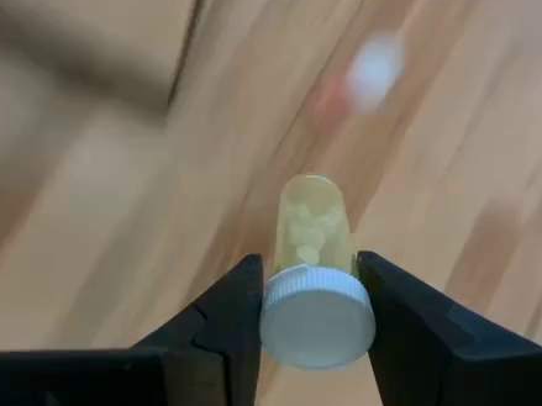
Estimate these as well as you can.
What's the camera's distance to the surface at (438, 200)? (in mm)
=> 297
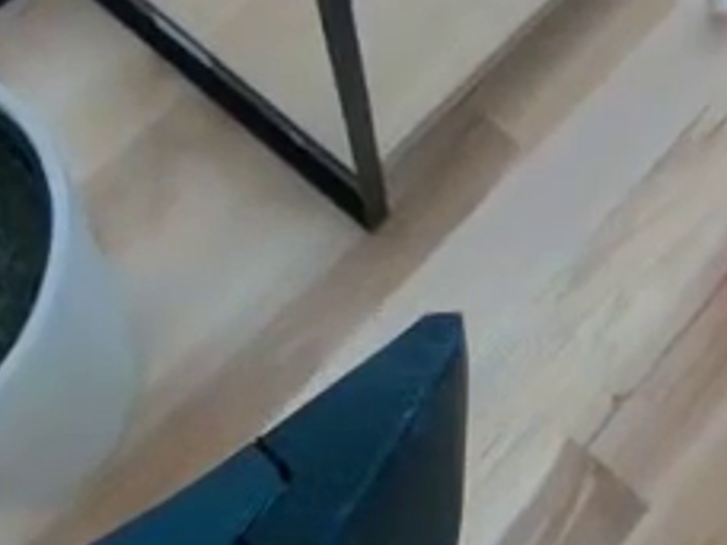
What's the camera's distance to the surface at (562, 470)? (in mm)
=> 397
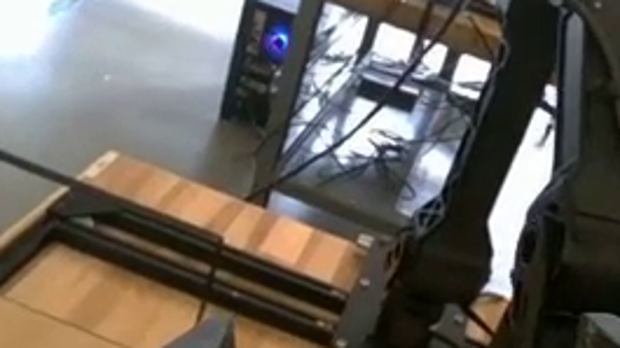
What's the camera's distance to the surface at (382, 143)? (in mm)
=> 2763
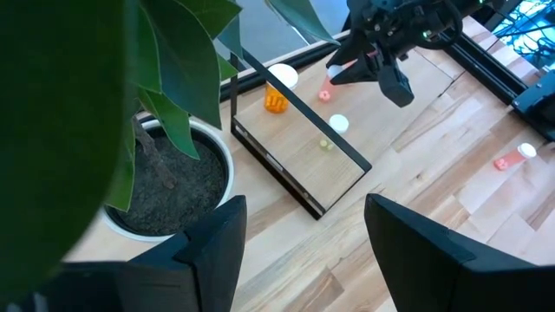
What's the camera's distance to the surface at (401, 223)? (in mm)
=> 79
